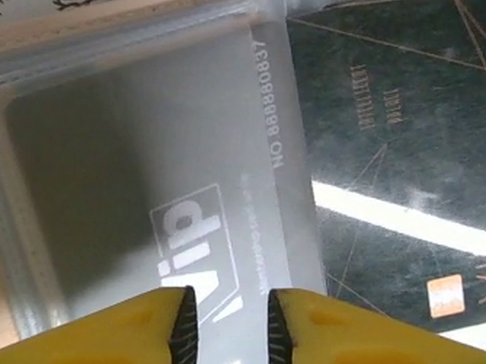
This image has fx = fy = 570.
1. whats the distance to the silver VIP card located at (x=145, y=178) from the gripper fingers
Use inches.
1.1
